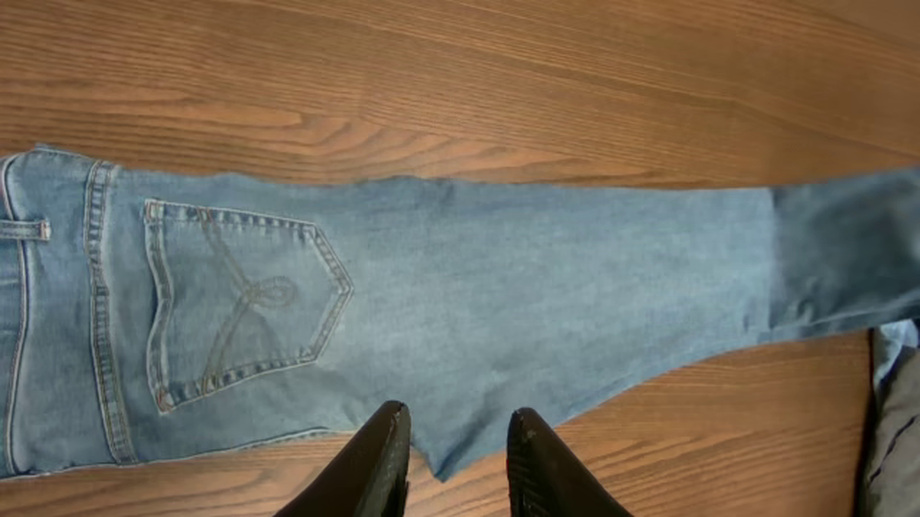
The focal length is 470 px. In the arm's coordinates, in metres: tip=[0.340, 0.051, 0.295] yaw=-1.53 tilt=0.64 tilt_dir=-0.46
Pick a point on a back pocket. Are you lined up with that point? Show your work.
Back pocket: pixel (253, 285)
Going straight down, the gripper lands at: (333, 334)
Gap right in the picture ≈ -0.063 m
Gap up in the picture ≈ 0.038 m
Picture right, in the arm's axes = (cos(yaw), sin(yaw)) = (cos(-1.53), sin(-1.53)) = (0.041, -0.999)
Picture up, in the arm's axes = (-sin(yaw), cos(yaw)) = (0.999, 0.041)
Move = gap right · picture right + gap up · picture up = -0.063 · (0.041, -0.999) + 0.038 · (0.999, 0.041) = (0.035, 0.064) m
Goal = tip + move = (0.340, 0.051) + (0.035, 0.064) = (0.375, 0.115) m
Distance to move = √(0.035² + 0.064²) = 0.073 m
Lined up (within 0.02 m)? 0.073 ≥ 0.02, so no
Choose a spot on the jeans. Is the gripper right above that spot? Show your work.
Jeans: pixel (232, 306)
Going straight down, the gripper lands at: (333, 334)
Gap right in the picture ≈ -0.077 m
Gap up in the picture ≈ 0.021 m
Picture right, in the arm's axes = (cos(yaw), sin(yaw)) = (cos(-1.53), sin(-1.53)) = (0.041, -0.999)
Picture up, in the arm's axes = (-sin(yaw), cos(yaw)) = (0.999, 0.041)
Move = gap right · picture right + gap up · picture up = -0.077 · (0.041, -0.999) + 0.021 · (0.999, 0.041) = (0.018, 0.078) m
Goal = tip + move = (0.340, 0.051) + (0.018, 0.078) = (0.358, 0.129) m
Distance to move = √(0.018² + 0.078²) = 0.080 m
Lined up (within 0.02 m)? 0.080 ≥ 0.02, so no
